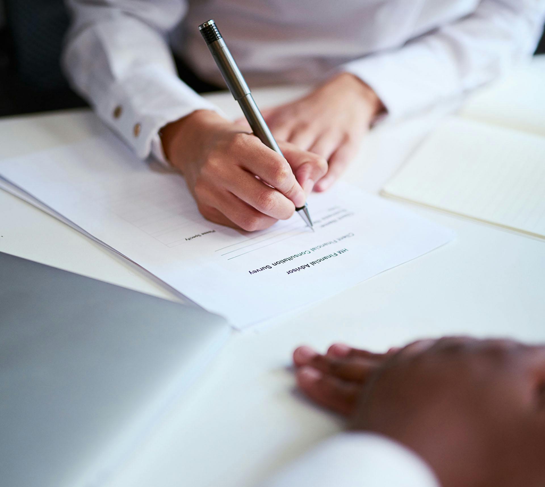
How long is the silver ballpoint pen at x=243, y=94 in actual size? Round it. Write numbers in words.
thirteen centimetres
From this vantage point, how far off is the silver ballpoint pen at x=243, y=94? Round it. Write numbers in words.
forty-two centimetres
